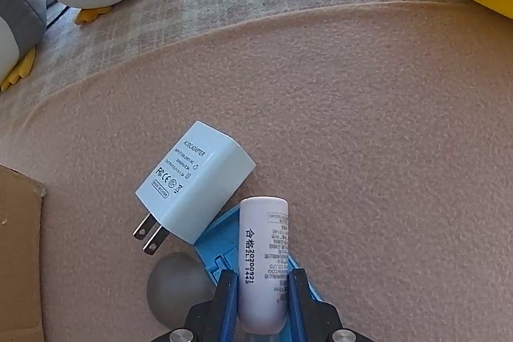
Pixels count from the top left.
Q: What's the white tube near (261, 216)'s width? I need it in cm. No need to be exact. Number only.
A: 2
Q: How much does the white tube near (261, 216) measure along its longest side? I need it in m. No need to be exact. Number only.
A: 0.05
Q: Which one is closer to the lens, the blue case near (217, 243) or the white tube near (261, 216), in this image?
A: white tube
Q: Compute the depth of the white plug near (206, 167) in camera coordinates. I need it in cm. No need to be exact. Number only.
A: 12
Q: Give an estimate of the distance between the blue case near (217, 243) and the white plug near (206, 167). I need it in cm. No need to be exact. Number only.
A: 4
